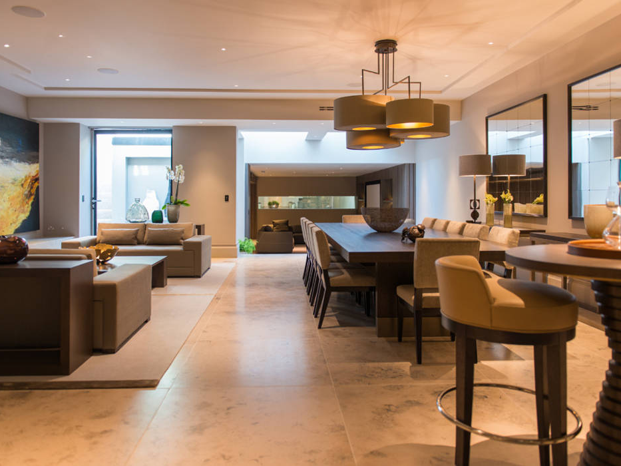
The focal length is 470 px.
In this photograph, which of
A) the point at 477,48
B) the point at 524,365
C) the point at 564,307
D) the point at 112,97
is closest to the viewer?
the point at 564,307

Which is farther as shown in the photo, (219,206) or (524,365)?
(219,206)

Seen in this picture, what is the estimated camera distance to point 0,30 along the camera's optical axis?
5050mm

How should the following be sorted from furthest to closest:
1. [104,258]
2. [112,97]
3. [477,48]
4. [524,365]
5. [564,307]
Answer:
[112,97]
[477,48]
[104,258]
[524,365]
[564,307]

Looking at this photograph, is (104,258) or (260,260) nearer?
(104,258)

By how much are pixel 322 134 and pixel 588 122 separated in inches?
244

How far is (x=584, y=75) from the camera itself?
16.0ft

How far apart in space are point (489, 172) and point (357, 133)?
7.84 feet

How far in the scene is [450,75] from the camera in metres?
6.82

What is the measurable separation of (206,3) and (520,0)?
286 cm

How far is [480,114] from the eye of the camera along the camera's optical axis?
7605mm

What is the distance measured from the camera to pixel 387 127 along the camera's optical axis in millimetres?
4441

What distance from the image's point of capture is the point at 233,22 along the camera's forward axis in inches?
188

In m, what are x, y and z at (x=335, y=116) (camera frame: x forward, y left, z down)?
(4.47, -0.24, -1.11)

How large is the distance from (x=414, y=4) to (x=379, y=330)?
9.76 ft

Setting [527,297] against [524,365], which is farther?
[524,365]

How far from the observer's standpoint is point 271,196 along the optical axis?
57.1 feet

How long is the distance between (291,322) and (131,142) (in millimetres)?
7111

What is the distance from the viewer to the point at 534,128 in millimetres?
5781

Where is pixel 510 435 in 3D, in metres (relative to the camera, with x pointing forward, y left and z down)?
(2.09, -0.90, 0.91)

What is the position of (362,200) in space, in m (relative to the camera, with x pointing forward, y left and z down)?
(16.65, -1.85, -1.15)

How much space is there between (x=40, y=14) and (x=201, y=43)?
1.60 m

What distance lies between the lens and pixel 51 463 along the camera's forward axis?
1887 millimetres
